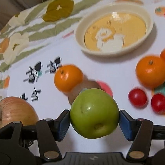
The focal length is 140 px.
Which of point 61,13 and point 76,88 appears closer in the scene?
point 76,88

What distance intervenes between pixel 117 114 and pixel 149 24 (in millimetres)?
249

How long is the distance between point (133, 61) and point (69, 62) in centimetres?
15.6

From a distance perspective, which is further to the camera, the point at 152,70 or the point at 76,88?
the point at 76,88

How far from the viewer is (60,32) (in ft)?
2.644

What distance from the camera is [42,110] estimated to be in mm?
319

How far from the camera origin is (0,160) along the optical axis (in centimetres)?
4.9

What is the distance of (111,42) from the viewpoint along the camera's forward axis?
33.0 centimetres

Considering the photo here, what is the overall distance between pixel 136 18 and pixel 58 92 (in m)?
0.275

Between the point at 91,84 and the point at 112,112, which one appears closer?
the point at 112,112

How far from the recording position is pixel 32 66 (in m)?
0.419

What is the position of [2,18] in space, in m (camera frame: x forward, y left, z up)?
(1.264, 0.857, 0.661)

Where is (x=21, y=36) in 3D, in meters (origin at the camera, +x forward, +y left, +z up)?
(0.948, 0.446, 0.328)

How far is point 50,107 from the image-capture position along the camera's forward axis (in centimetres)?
31.5

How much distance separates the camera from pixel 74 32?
0.360 meters

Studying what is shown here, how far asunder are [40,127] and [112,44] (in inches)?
10.97

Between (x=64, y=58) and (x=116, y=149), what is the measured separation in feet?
0.844

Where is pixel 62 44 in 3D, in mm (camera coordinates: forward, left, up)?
(417, 60, 112)

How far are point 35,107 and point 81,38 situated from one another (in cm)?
20.7

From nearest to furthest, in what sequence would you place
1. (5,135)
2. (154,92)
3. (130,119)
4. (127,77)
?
(5,135), (130,119), (154,92), (127,77)

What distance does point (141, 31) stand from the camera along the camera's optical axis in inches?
12.22

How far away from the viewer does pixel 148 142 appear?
6.6 centimetres

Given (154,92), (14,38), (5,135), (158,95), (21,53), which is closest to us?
(5,135)
